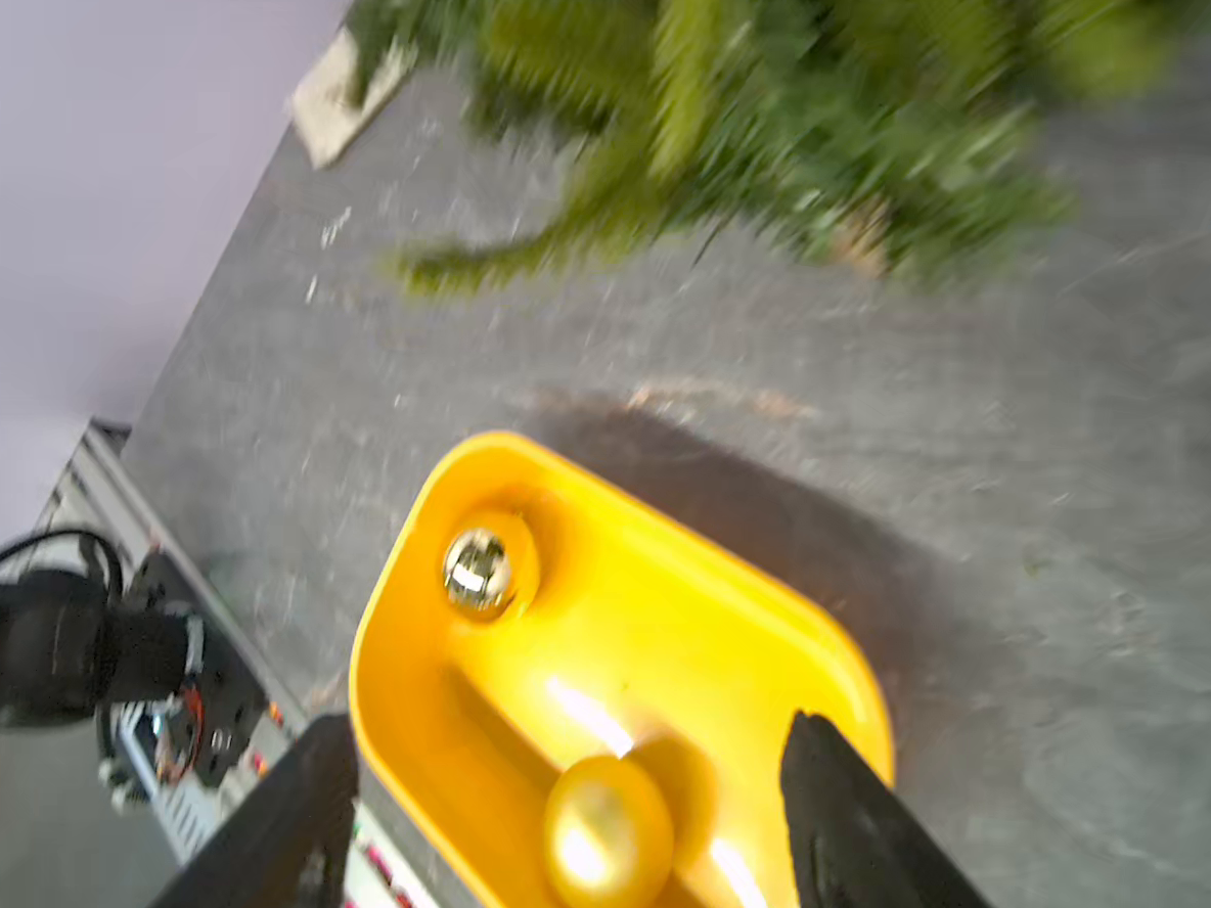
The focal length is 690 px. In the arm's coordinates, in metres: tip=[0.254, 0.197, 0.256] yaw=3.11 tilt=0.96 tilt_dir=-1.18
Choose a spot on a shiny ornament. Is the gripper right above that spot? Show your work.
Shiny ornament: at (478, 562)
Spot straight below the gripper: (857, 703)
Gap right in the image ≈ -0.170 m
Gap up in the image ≈ 0.059 m
Image right, in the arm's axes = (cos(yaw), sin(yaw)) = (cos(3.11), sin(3.11)) = (-1.000, 0.032)
Image up, in the arm's axes = (-sin(yaw), cos(yaw)) = (-0.032, -1.000)
Move = gap right × image right + gap up × image up = -0.170 × (-1.000, 0.032) + 0.059 × (-0.032, -1.000) = (0.168, -0.064) m
Target = tip + move = (0.254, 0.197) + (0.168, -0.064) = (0.422, 0.133) m
Length of the move = √(0.168² + (-0.064)²) = 0.180 m
Lined up (within 0.02 m)? 0.180 ≥ 0.02, so no
